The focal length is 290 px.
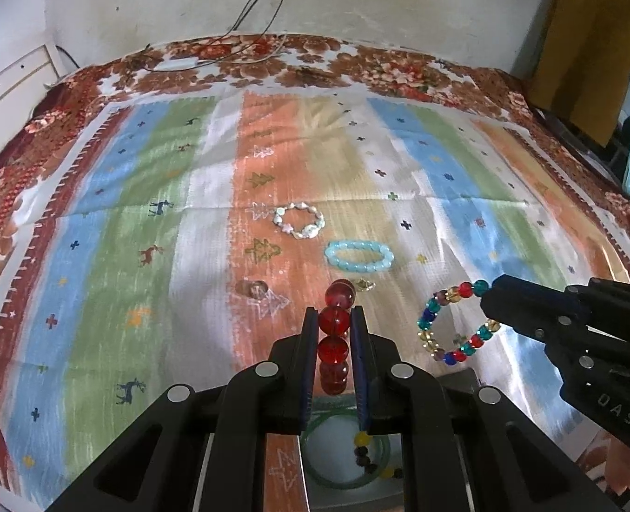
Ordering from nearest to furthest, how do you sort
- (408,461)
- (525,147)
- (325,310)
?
(408,461) < (325,310) < (525,147)

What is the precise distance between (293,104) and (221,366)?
1.819 feet

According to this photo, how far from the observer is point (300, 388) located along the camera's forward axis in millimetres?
76

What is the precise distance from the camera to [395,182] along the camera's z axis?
0.433 m

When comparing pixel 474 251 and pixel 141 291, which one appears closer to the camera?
pixel 141 291

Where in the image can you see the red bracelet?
(335, 340)

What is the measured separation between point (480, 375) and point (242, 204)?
35.5cm

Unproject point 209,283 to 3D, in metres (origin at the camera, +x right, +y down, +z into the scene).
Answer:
(-0.112, 0.030, 0.289)

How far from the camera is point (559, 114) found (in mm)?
762

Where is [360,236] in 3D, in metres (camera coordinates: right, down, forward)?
(0.058, -0.024, 0.359)

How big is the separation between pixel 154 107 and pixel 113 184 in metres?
0.300

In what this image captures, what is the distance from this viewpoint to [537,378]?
0.237 meters

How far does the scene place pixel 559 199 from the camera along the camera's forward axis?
51.6 centimetres

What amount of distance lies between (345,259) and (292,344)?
241 millimetres

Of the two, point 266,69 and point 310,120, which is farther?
point 266,69

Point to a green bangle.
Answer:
(324, 480)

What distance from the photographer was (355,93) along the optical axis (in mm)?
665

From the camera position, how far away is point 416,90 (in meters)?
0.751

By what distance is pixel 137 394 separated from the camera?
0.200 m

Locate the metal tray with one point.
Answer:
[352, 505]
